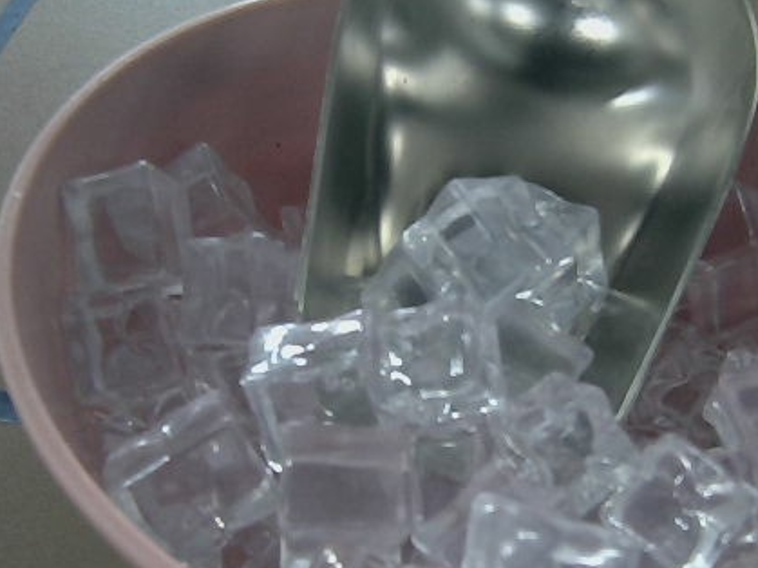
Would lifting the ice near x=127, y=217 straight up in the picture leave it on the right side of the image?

no

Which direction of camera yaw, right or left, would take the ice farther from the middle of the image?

right

